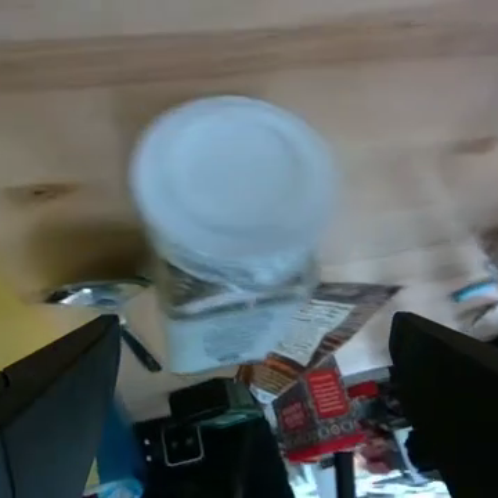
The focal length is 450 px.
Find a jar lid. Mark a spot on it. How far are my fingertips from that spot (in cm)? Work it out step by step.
Where the fingertips would meet: pixel (257, 331), depth: about 11.0 cm
Jar lid: pixel (231, 161), depth: about 9.7 cm
Forward = object depth - fingertip depth = 9.7 - 11.0 = -1.3 cm
Right of the fingertips: about -0.7 cm
Down from the fingertips: about -3.9 cm
Straight-line distance = sqrt(forward^2 + right^2 + down^2) = sqrt((-1.3)^2 + (-0.7)^2 + (-3.9)^2) = 4.2 cm
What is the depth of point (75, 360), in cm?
8.1
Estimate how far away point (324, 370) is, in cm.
38.0
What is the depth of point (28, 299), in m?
0.177
